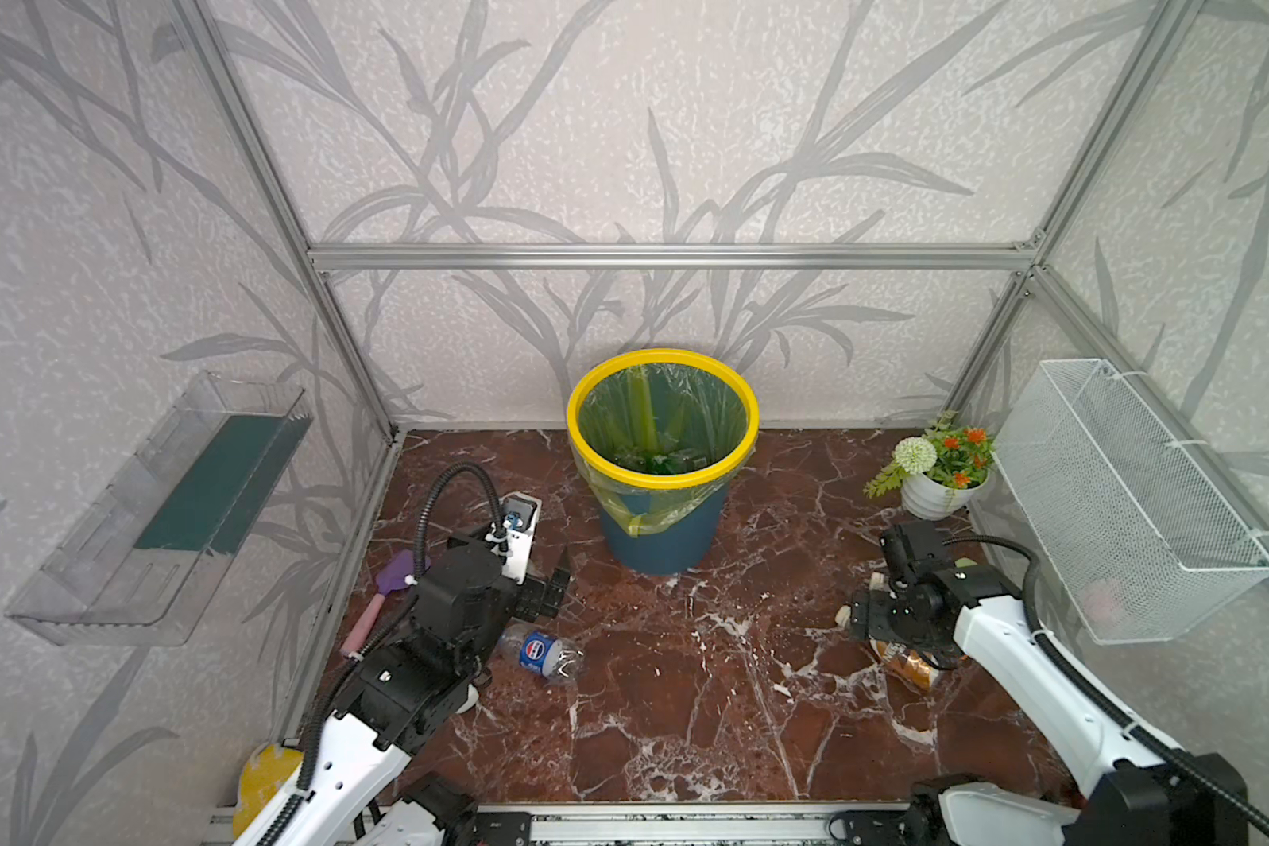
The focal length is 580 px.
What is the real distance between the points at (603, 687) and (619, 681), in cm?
2.6
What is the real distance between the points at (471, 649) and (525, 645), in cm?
35.0
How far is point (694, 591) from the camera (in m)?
0.994
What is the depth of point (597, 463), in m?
0.780
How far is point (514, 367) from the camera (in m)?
1.177
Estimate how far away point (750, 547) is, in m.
1.055
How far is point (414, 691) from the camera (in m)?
0.487
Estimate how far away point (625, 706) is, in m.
0.869
